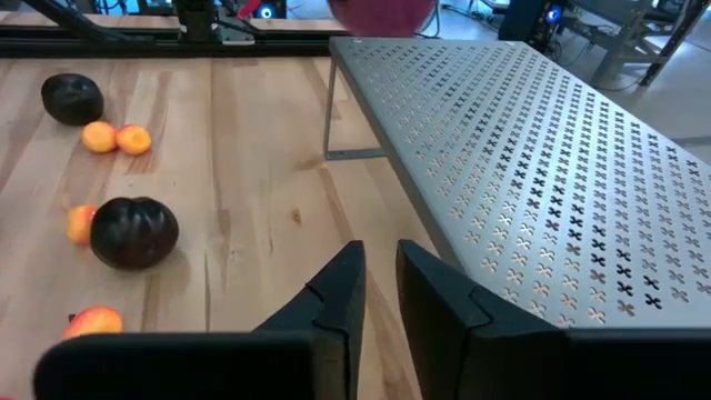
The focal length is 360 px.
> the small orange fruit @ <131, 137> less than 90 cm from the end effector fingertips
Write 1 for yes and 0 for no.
1
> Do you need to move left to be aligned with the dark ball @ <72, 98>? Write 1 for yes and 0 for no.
1
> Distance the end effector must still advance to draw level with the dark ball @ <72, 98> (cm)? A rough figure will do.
roughly 31 cm
